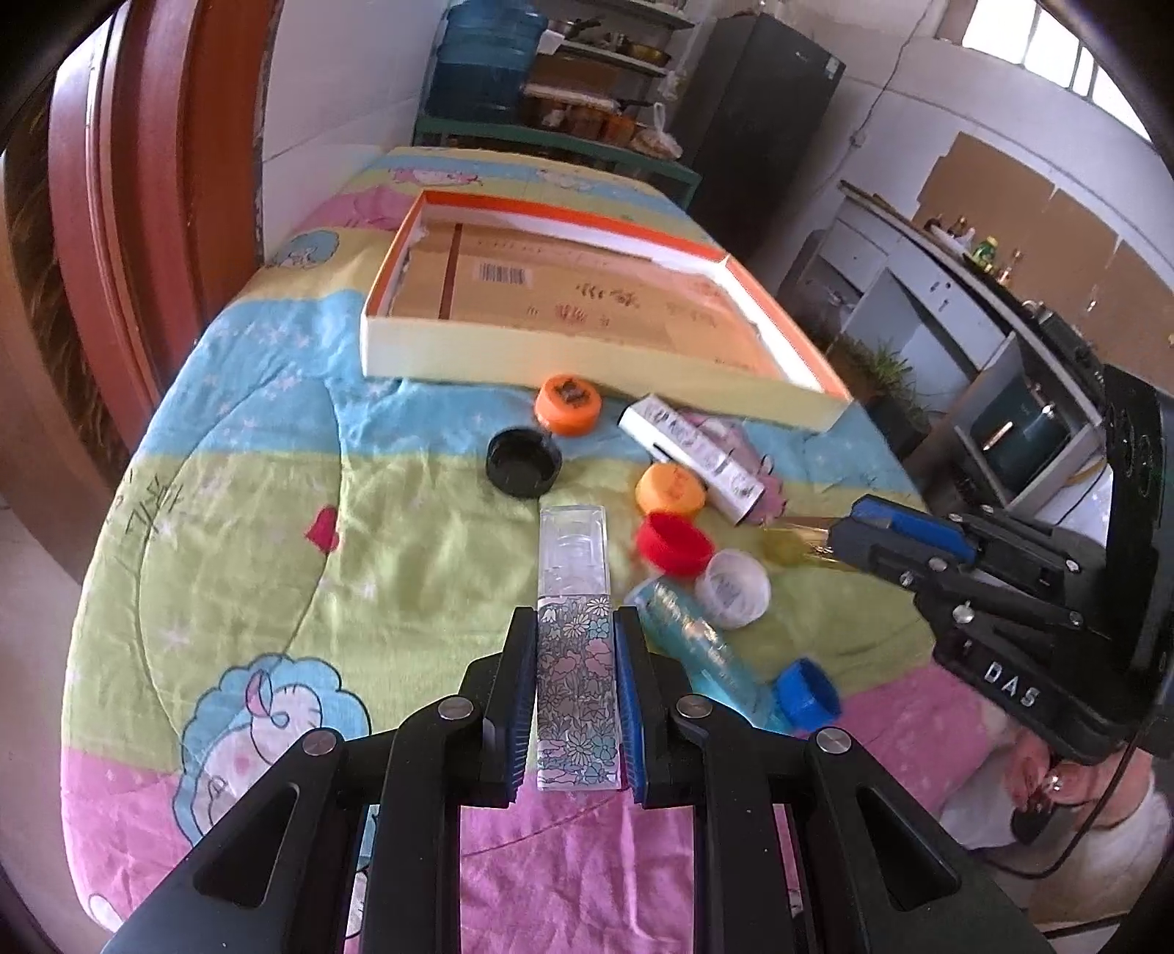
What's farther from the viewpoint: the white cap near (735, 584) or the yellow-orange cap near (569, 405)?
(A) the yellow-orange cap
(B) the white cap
A

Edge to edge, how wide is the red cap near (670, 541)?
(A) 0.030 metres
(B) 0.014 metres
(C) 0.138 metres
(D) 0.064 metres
A

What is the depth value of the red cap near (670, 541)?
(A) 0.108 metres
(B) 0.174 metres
B

